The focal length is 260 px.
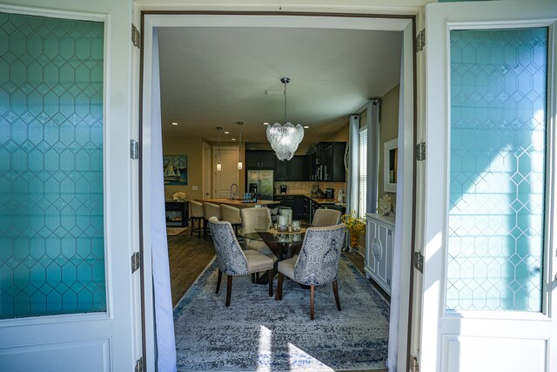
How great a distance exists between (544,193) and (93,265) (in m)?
2.37

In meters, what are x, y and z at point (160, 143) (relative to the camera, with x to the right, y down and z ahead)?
(-0.76, -0.27, 1.69)

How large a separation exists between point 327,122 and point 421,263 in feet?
17.0

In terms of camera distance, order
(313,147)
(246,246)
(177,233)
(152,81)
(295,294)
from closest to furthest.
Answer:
(152,81) → (295,294) → (246,246) → (177,233) → (313,147)

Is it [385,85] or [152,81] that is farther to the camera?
[385,85]

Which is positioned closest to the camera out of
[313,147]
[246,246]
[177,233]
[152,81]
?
[152,81]

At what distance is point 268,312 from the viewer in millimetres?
2783

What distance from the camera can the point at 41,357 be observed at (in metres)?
1.29

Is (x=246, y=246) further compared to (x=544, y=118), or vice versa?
(x=246, y=246)

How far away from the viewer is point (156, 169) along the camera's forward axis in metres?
1.66

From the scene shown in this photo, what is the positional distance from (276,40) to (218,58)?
0.78 meters

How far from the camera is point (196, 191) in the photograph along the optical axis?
28.1ft

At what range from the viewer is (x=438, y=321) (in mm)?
1370

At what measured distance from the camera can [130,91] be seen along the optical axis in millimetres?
1339

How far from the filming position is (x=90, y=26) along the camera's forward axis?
4.40 ft

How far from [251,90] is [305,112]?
1652 millimetres

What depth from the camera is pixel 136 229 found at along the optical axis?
1399 millimetres

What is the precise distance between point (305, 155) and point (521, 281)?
27.7 ft

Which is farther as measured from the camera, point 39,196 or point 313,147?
point 313,147

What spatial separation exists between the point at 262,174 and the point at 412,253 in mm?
8086

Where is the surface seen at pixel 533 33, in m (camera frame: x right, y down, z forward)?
(1.33, -0.79, 1.37)

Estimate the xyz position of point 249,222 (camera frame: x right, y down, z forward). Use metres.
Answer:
(-0.47, 0.58, 4.20)

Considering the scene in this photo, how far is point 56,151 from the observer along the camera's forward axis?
133cm
